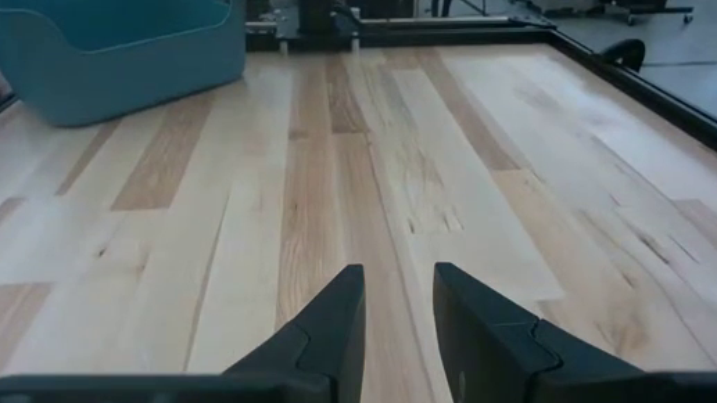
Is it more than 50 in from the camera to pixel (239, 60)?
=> No.
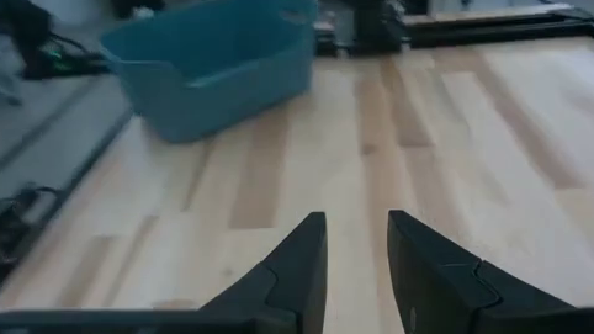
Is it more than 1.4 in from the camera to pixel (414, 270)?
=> Yes.
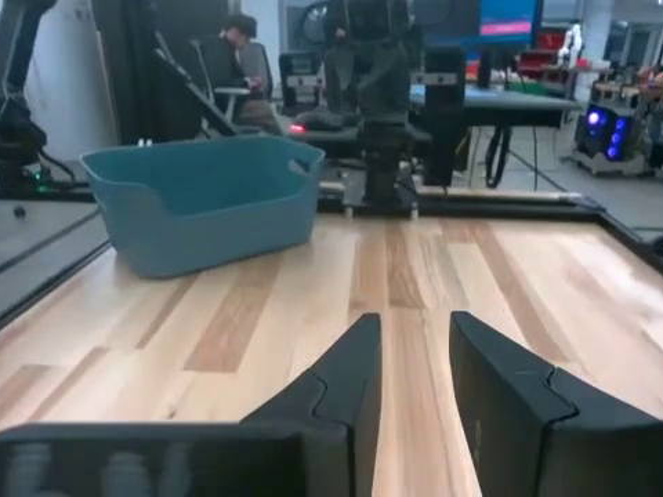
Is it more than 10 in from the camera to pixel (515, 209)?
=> Yes.
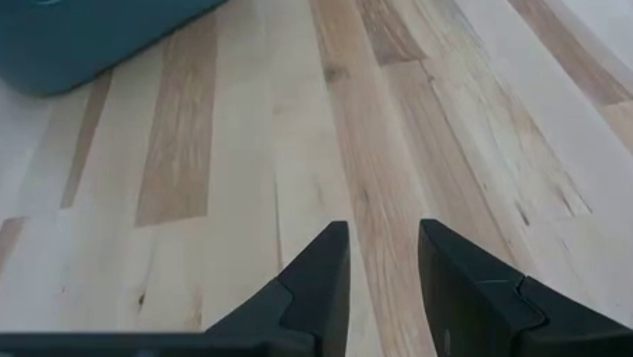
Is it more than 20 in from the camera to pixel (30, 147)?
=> No.
